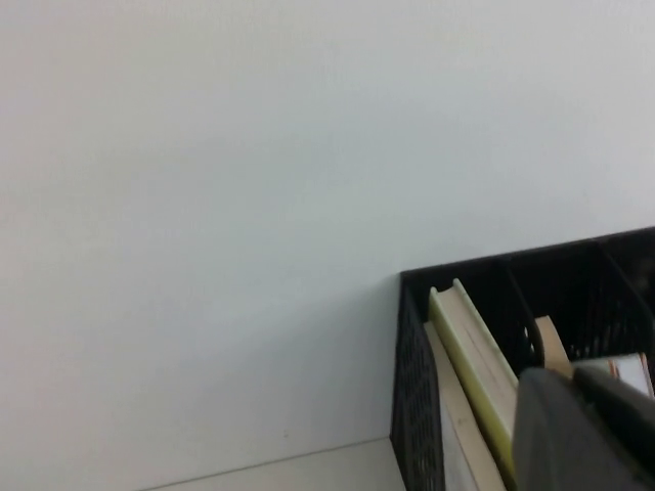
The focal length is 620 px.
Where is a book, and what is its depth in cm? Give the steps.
Position in the image: (487, 378)
Opposite edges: (463, 388), (509, 367)
Size in the image = sqrt((509 - 463)**2 + (388 - 367)**2) = 51 px
True size ~ 3.5 cm
Distance from the camera = focal length * true size / size in the image = 620 * 3.5 / 51 = 42.5 cm
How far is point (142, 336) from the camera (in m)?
0.47
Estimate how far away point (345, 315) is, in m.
0.51
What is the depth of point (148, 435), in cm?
57.5
